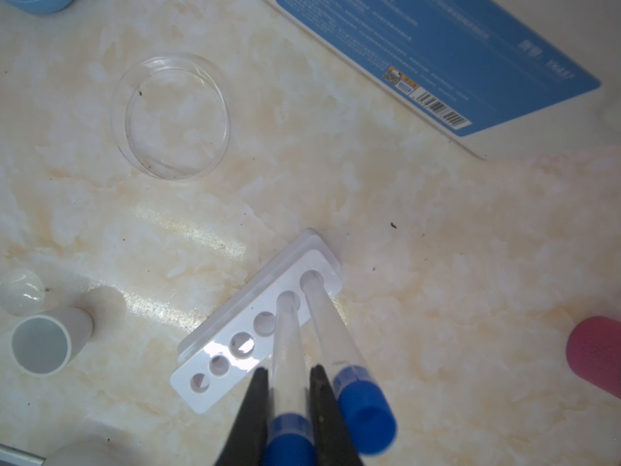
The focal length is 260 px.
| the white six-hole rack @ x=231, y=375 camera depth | 7.2 inches |
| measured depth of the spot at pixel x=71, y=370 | 8.4 inches |
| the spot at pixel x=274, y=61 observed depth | 8.7 inches |
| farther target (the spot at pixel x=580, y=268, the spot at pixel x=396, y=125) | The spot at pixel x=580, y=268 |
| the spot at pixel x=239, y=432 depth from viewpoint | 2.5 inches |
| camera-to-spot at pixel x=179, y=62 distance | 8.3 inches |
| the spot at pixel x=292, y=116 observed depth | 8.9 inches |
